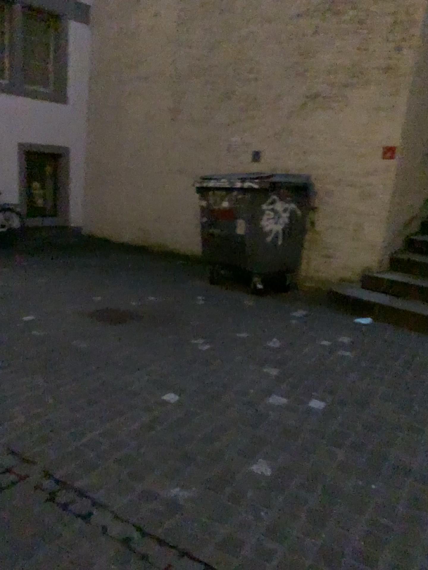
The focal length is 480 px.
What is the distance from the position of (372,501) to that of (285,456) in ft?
1.48

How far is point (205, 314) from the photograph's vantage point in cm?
449

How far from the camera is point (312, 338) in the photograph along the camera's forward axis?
3893 mm

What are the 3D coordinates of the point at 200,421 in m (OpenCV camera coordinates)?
(-0.07, 0.79, 2.67)

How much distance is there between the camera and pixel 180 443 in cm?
245

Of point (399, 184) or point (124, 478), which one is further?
point (399, 184)

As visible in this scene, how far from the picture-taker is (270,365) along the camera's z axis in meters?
3.40

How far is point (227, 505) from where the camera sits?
2018 millimetres

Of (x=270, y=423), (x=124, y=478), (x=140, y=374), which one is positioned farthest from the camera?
(x=140, y=374)

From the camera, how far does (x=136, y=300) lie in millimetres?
4875

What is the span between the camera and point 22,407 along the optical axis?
2768 millimetres

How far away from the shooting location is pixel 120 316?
4363 millimetres

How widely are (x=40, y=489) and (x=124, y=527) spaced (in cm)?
45

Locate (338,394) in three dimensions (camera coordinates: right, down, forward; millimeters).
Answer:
(782, 719, 2969)

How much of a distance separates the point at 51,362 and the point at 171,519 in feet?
5.80

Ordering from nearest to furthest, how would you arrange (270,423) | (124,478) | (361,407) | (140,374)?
(124,478) → (270,423) → (361,407) → (140,374)

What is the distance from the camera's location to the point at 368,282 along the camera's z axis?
473 centimetres

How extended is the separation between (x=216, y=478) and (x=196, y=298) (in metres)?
2.88

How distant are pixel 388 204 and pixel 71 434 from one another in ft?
12.1

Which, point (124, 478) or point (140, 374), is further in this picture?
point (140, 374)

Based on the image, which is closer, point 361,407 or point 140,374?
point 361,407

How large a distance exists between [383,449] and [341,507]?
1.73ft

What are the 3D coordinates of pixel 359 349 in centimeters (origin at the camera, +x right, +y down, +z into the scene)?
(112, 55, 367)
